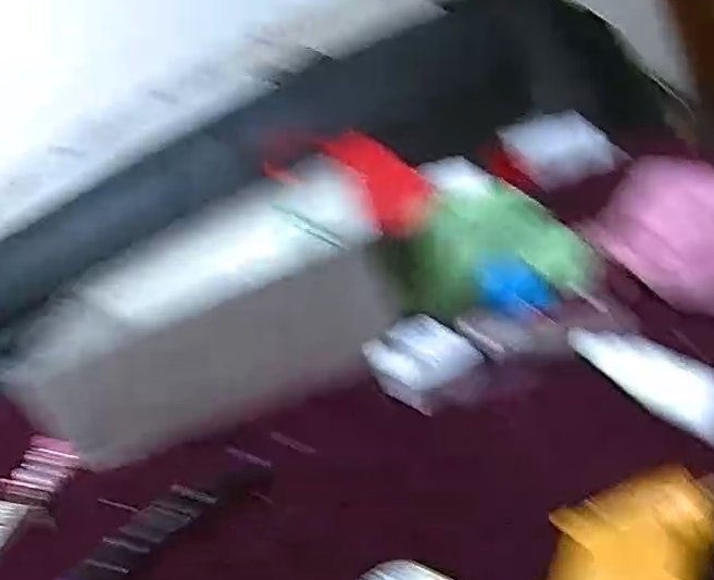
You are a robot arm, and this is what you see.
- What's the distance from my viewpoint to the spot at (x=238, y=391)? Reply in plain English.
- The distance from the camera to the spot at (x=238, y=391) is 46.9 cm.
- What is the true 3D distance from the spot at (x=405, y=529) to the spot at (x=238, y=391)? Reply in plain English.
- The spot at (x=405, y=529) and the spot at (x=238, y=391) sit about 19.5 cm from each other.
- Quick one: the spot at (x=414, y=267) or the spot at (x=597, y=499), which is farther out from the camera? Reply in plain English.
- Comparing the spot at (x=414, y=267) and the spot at (x=597, y=499), the more distant object is the spot at (x=414, y=267).
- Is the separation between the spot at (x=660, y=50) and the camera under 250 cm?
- Yes
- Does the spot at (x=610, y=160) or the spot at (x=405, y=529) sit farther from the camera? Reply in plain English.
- From the camera's viewpoint, the farther of the spot at (x=610, y=160) and the spot at (x=405, y=529) is the spot at (x=610, y=160).
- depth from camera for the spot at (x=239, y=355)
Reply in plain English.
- The depth of the spot at (x=239, y=355) is 45.7 cm.
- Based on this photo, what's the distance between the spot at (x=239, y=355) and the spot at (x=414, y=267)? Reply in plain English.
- distance from the spot at (x=239, y=355) to the spot at (x=414, y=267) is roughly 16.3 cm
